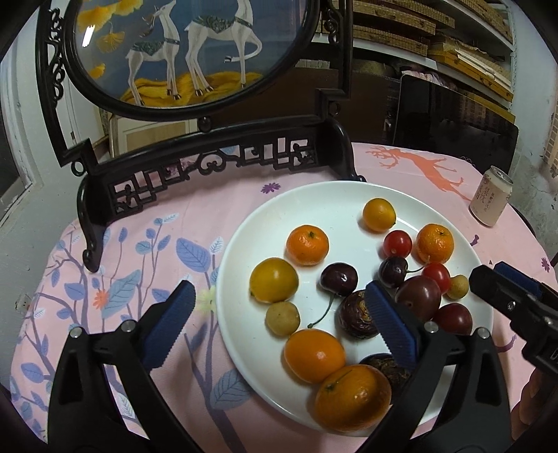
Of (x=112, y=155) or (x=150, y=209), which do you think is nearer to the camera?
(x=150, y=209)

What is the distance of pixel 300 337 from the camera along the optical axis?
0.386ft

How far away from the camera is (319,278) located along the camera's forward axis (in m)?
0.185

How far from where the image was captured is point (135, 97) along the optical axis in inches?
6.40

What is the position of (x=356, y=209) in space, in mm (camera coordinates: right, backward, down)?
(92, -242, -13)

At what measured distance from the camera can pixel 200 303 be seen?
0.168 m

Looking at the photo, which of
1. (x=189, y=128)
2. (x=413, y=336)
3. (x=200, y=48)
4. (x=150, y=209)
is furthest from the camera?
(x=189, y=128)

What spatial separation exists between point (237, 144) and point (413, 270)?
0.251 meters

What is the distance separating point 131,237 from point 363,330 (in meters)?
0.269

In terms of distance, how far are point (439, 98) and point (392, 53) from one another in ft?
0.993

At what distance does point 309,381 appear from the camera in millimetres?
101

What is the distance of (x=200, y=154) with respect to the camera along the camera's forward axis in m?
0.246

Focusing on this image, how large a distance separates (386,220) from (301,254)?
0.330 feet

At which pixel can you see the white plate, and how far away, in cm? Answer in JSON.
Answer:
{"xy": [244, 335], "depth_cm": 13.0}

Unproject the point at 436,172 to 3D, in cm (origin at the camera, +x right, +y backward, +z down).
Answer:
(32.8, -35.0, -10.1)

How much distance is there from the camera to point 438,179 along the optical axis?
0.329 meters

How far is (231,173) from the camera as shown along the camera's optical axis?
317 millimetres

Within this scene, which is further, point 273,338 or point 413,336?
point 273,338
